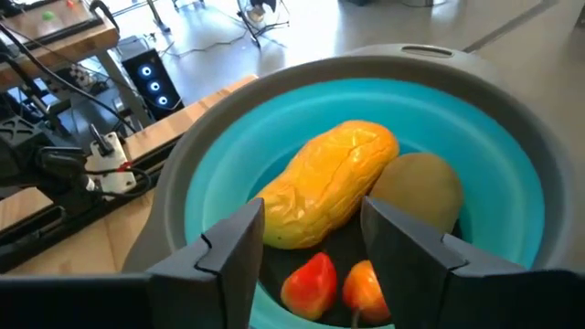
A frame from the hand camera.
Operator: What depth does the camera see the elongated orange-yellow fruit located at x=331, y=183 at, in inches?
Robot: 7.0 inches.
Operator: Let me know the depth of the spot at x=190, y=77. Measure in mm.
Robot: 2628 millimeters.
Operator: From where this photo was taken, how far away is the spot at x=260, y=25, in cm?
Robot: 285.6 centimeters.
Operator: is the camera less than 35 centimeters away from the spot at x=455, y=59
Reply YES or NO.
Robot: YES.
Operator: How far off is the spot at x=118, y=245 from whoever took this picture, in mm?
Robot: 425 millimeters.
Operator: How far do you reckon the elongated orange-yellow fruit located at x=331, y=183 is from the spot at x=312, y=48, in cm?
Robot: 261.3 centimeters.
